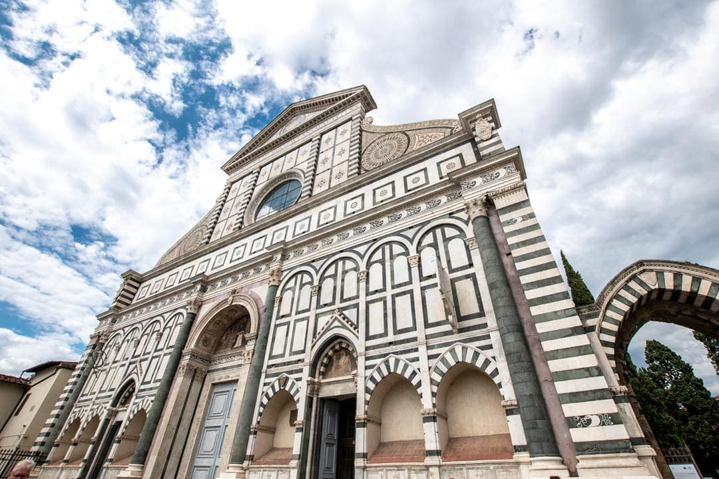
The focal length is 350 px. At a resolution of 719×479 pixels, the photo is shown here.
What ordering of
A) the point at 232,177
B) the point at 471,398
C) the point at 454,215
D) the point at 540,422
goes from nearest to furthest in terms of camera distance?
the point at 540,422 → the point at 471,398 → the point at 454,215 → the point at 232,177

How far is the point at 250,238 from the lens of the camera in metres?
14.7

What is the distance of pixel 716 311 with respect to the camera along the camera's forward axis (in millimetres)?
6766

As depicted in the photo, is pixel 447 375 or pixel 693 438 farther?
pixel 693 438

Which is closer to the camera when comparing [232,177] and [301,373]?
[301,373]

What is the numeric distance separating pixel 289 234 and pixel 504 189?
7.78 m

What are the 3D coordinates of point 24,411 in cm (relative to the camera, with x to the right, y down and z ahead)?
(-1783, 916, 1858)

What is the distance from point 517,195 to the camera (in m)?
8.26

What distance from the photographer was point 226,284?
45.1ft

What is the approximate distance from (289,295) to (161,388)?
18.6 feet

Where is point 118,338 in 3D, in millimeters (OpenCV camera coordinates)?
(-11360, 4654, 16438)

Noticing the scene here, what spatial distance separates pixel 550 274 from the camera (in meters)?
6.95

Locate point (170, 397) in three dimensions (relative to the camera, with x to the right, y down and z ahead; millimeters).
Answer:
(-6410, 5370, 11859)

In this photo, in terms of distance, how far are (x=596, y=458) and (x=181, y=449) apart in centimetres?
1157

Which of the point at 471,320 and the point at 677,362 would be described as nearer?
the point at 471,320

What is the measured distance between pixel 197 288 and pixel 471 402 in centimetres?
1151

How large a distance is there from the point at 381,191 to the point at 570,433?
7933 mm

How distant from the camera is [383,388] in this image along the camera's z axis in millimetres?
7988

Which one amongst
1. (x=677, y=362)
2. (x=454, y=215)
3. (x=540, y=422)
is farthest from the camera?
(x=677, y=362)

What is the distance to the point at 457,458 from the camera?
6.31 m

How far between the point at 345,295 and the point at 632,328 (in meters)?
6.79

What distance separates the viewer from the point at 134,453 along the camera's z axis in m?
11.3

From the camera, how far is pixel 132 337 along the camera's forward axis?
15.7m
